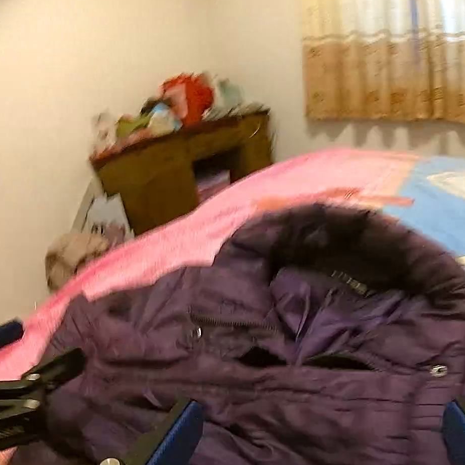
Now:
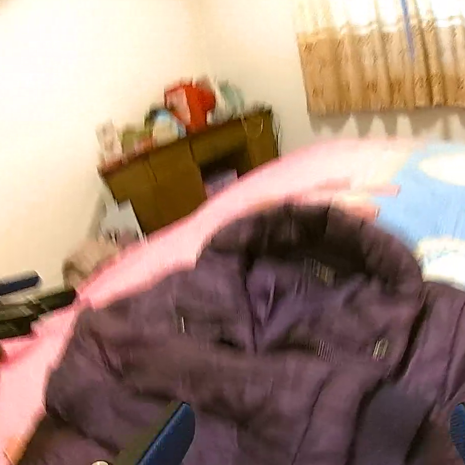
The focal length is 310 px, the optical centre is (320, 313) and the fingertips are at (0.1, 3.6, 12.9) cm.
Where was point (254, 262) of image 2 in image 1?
[279, 266]
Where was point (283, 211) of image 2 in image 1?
[315, 212]
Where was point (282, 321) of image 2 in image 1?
[319, 333]
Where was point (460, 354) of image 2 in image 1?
out of view
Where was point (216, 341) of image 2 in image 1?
[244, 351]
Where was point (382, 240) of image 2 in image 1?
[434, 251]
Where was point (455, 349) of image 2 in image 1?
out of view
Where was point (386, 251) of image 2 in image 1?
[441, 263]
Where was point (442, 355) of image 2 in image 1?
out of view
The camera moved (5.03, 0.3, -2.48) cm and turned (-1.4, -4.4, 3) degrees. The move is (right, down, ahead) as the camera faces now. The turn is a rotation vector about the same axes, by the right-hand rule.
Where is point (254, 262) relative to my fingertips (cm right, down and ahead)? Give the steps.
Match in image 1: (279, 266)
Lens distortion: small
With the camera's turn undone = (279, 266) rotated by (1.4, 4.4, -3) degrees = (300, 260)
Shift in x = 300 − 254 = 46 px
Pixels from centre = 300 − 320 = -20 px
Depth = (focal length × move right − pixels from centre × move ahead) / shift = (310 × 5.03 − (-20) × (-2.48)) / 46 = (1559.3 − 49.6) / 46 = 1509.7 / 46 = 32.8 cm
Right of the camera ≈ -7.1 cm
Down from the camera ≈ -5.5 cm
Offset = (right, down, depth) − fingertips = (-7.1, -5.5, 32.8) − (0.1, 3.6, 12.9) = (-7.2, -9.1, 19.9) cm
Between the fingers? no
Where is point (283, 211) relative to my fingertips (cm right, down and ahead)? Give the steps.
Match in image 1: (315, 212)
Lens distortion: small
With the camera's turn undone = (315, 212) rotated by (1.4, 4.4, -3) degrees = (333, 203)
Shift in x = 333 − 283 = 50 px
Pixels from centre = 333 − 320 = 13 px
Depth = (focal length × move right − pixels from centre × move ahead) / shift = (310 × 5.03 − 13 × (-2.48)) / 50 = (1559.3 − (-32.24)) / 50 = 1591.54 / 50 = 31.8 cm
Right of the camera ≈ -4.0 cm
Down from the camera ≈ -10.9 cm
Offset = (right, down, depth) − fingertips = (-4.0, -10.9, 31.8) − (0.1, 3.6, 12.9) = (-4.1, -14.5, 18.9) cm
Between the fingers? no
